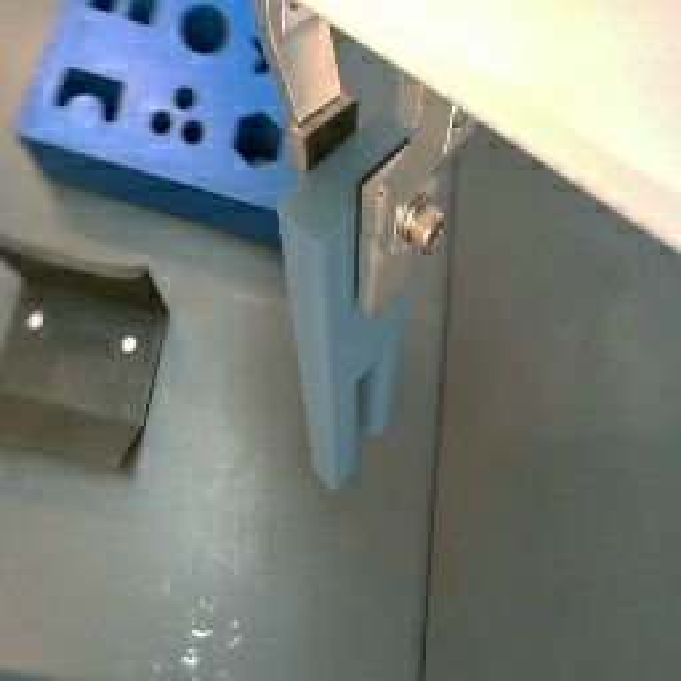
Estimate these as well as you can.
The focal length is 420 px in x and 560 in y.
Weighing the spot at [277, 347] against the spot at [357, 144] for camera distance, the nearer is the spot at [357, 144].
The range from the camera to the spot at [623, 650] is 25.0 cm.
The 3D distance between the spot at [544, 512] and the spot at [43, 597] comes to 36.9 cm.
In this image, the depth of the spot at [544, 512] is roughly 29.6 cm.
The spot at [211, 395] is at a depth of 35.2 cm.
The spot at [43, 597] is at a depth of 30.3 cm.
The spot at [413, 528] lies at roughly 35.4 cm from the camera.
